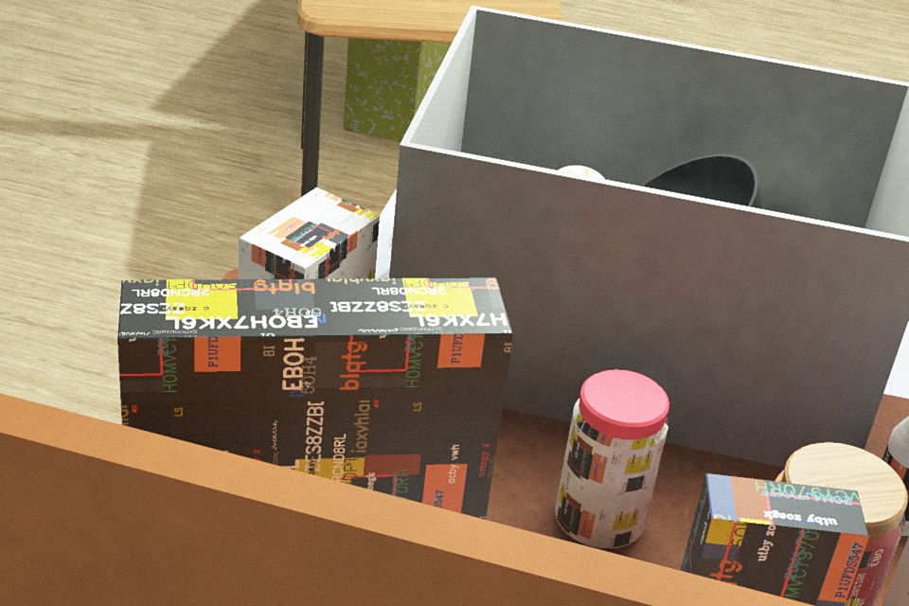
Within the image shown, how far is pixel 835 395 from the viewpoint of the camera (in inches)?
42.21

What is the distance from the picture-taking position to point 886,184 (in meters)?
1.204

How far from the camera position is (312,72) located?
7.644 ft

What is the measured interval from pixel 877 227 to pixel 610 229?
0.300 m

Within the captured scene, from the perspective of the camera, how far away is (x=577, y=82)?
1.254 meters

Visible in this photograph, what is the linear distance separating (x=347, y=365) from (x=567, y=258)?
34.8cm

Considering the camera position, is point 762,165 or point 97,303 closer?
point 762,165

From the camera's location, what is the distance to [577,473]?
997 mm

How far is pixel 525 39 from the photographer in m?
1.241

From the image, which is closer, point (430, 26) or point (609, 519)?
point (609, 519)

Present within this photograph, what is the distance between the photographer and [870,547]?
89.0cm

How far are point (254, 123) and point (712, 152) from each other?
1787 millimetres

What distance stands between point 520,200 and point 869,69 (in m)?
2.603

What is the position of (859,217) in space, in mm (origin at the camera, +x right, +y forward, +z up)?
(359, 1269, 76)

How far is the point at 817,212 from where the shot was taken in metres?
1.275

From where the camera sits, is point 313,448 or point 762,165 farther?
point 762,165

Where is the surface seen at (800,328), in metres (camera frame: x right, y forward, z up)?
(0.253, 1.046, -0.018)

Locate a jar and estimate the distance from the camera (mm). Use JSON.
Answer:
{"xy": [612, 458], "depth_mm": 972}
